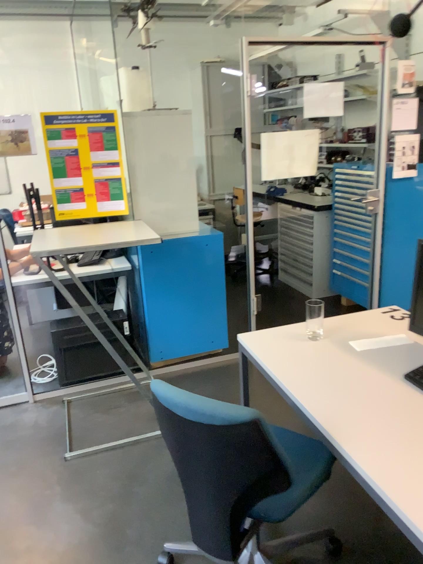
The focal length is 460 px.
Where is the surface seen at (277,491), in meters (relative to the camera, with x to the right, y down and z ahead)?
(0.20, 0.63, 1.36)

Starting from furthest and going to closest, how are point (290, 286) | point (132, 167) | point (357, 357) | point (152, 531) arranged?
point (290, 286) → point (132, 167) → point (152, 531) → point (357, 357)

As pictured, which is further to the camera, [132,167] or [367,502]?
[132,167]

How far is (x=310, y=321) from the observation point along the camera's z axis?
203 centimetres

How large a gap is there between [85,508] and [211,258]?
172 centimetres

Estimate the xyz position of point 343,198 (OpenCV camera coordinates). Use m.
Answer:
(1.12, -0.65, 3.92)

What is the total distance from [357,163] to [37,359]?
3.05 meters

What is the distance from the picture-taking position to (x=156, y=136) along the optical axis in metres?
2.84

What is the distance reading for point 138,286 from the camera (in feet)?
9.98

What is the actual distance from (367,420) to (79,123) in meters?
2.19

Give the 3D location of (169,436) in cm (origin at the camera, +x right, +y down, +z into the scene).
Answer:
(-12, 45, 131)

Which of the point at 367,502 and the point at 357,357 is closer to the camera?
the point at 357,357

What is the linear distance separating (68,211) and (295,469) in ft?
6.31

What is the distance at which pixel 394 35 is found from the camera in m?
3.89

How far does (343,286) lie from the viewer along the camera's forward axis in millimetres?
4164

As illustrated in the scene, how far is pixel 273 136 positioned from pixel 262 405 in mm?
1799

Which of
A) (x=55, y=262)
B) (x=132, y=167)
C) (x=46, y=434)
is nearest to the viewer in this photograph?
(x=46, y=434)

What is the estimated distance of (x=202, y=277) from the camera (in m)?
3.20

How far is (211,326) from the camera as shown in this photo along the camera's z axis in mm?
3330

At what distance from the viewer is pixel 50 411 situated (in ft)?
9.26

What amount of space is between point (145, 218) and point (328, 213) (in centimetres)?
198

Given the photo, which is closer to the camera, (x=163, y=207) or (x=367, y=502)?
(x=367, y=502)

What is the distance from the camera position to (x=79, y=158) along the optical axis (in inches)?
106
